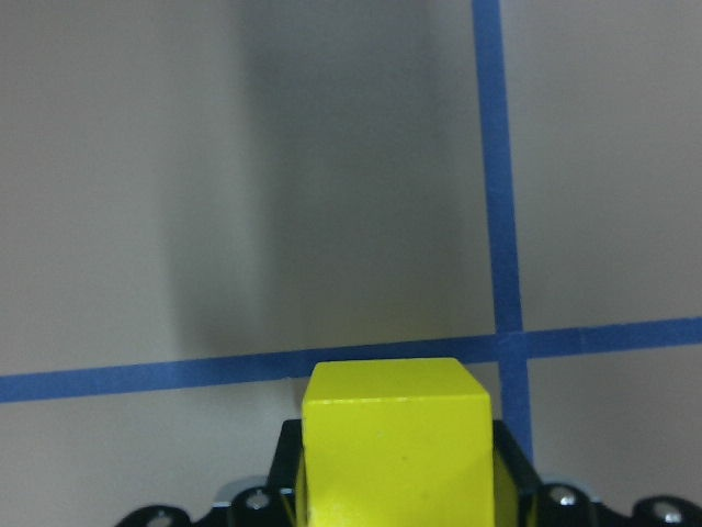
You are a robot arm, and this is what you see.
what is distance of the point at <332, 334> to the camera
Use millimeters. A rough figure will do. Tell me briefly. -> 196 millimetres.
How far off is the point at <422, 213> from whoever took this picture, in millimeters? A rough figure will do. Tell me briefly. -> Depth: 192 millimetres.
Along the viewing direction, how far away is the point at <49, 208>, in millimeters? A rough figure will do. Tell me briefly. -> 194 millimetres, roughly.
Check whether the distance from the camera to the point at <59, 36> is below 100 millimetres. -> No.
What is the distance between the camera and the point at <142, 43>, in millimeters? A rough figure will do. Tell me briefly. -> Close to 188 millimetres.
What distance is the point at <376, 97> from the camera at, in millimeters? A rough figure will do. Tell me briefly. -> Roughly 190 millimetres.
